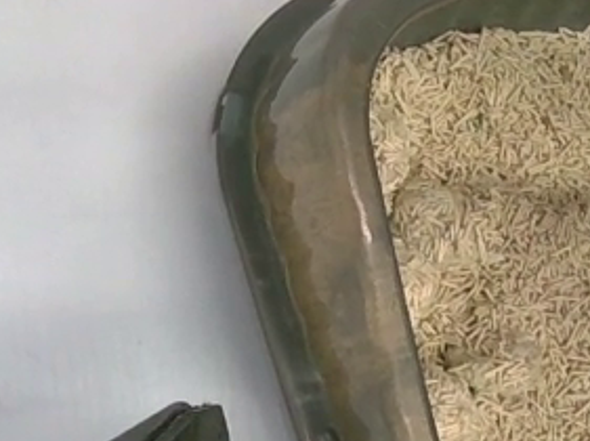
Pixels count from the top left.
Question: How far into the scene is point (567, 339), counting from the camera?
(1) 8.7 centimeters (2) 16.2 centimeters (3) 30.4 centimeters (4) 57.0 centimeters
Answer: (3) 30.4 centimeters

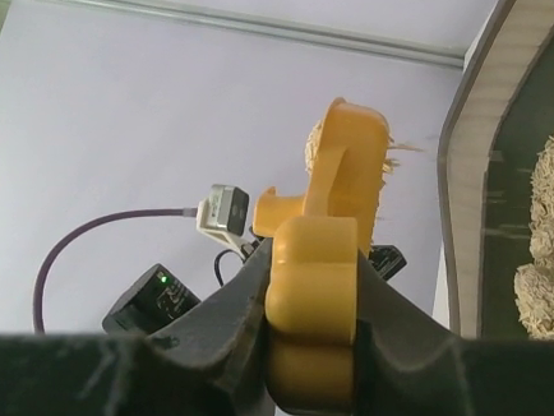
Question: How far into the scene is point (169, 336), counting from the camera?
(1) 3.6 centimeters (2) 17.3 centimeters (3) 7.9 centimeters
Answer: (3) 7.9 centimeters

